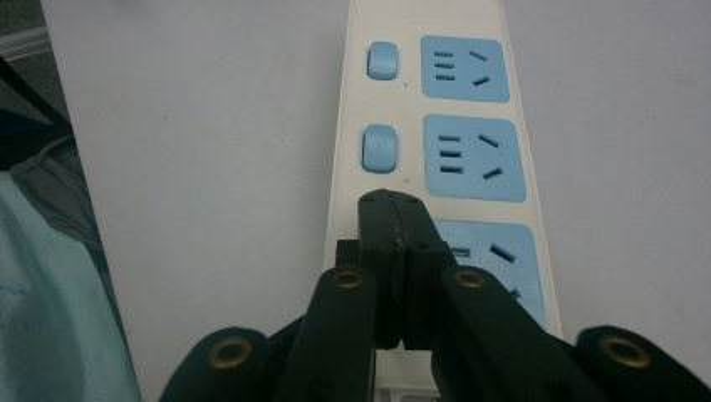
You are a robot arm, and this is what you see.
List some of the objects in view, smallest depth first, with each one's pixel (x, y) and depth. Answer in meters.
white power strip: [431, 108], 0.136 m
light blue cloth: [61, 339], 0.182 m

